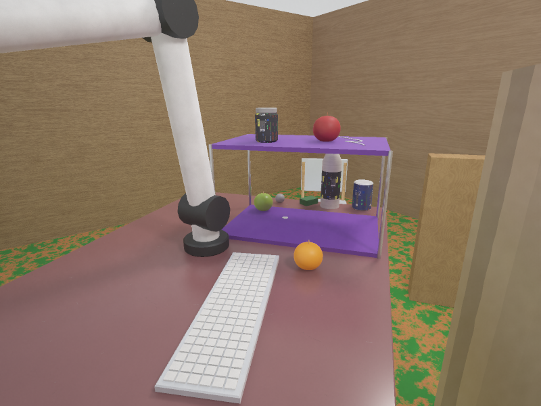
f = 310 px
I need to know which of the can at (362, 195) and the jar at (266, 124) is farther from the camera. can
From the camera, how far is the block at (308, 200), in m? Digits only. 1.285
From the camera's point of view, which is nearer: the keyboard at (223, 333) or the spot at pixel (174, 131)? keyboard at (223, 333)
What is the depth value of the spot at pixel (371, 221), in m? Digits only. 1.085
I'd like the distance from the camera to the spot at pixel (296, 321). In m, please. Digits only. 0.615
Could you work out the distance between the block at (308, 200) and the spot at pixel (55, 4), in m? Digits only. 0.982
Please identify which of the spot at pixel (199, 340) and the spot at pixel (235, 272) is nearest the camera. spot at pixel (199, 340)
